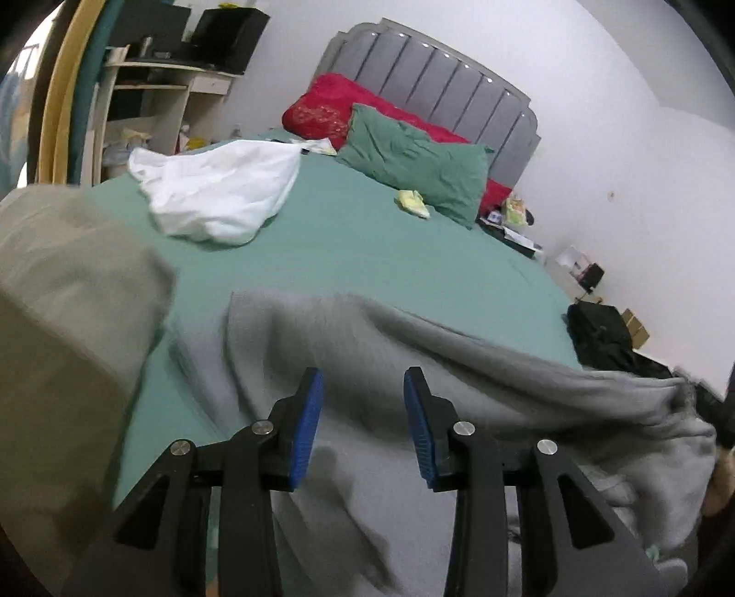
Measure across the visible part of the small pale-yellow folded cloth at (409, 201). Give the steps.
Real size ≈ 10.6 cm
Opposite edges: (395, 196), (427, 208)
Size in pixels = sqrt((427 - 395)^2 + (208 - 196)^2) = 34 px
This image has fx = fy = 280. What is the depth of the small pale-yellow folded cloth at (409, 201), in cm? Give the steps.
Distance from the camera = focal length * real size / size in pixels = 280 * 10.6 / 34 = 87.3 cm
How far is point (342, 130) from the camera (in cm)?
110.5
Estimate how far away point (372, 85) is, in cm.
132.0
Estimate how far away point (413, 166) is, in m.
1.011
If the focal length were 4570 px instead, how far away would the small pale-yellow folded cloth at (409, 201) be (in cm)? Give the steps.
Distance from the camera = focal length * real size / size in pixels = 4570 * 10.6 / 34 = 1424.8 cm
